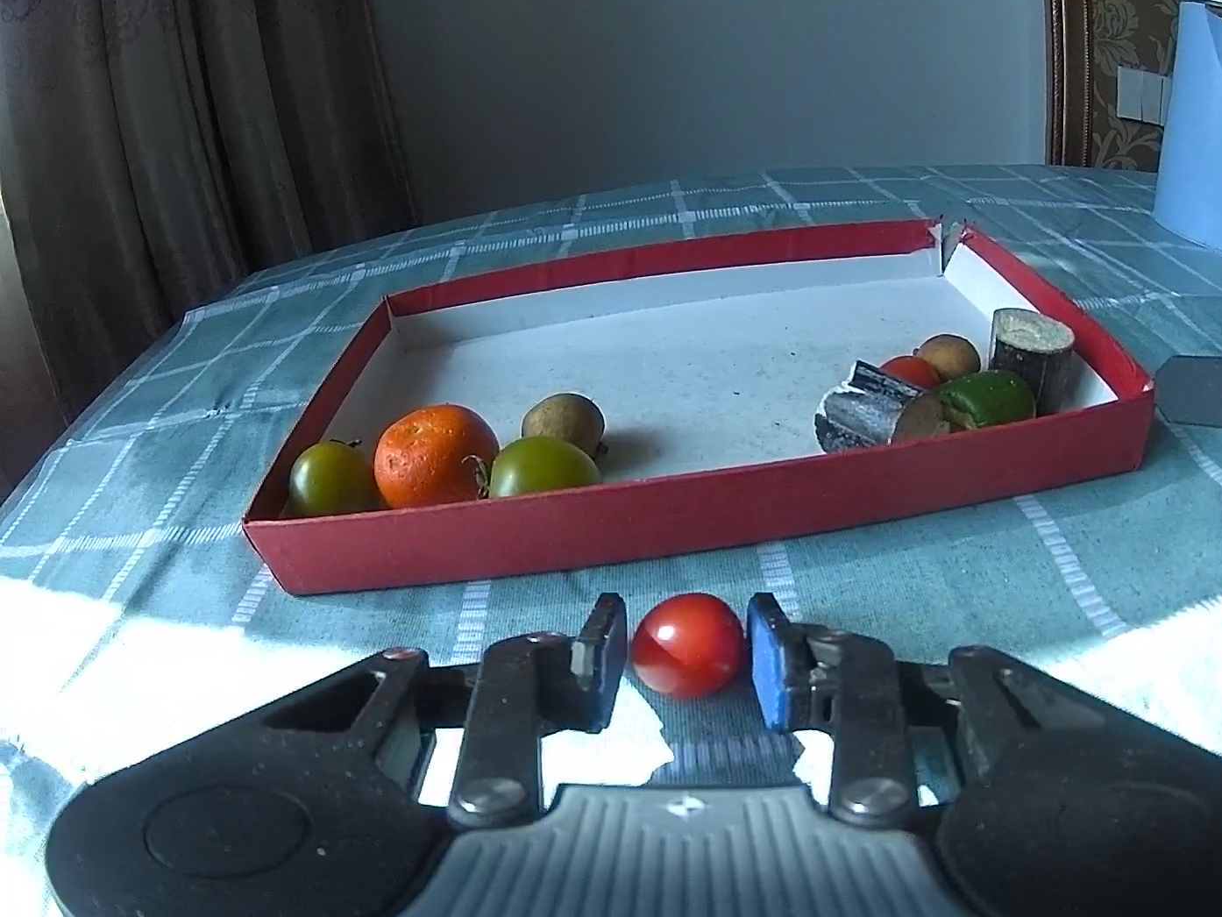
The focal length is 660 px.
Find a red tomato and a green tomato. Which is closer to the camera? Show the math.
Red tomato: at (689, 643), depth ≈ 13.5 cm
Green tomato: at (533, 465), depth ≈ 18.7 cm
Depths: 13.5 < 18.7
Closer to the camera: red tomato
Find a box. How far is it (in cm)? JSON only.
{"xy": [708, 350], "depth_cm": 29.4}
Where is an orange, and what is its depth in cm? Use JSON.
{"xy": [436, 457], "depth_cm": 19.6}
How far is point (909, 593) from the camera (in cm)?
17.2
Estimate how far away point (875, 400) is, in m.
0.194
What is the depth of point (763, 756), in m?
0.135
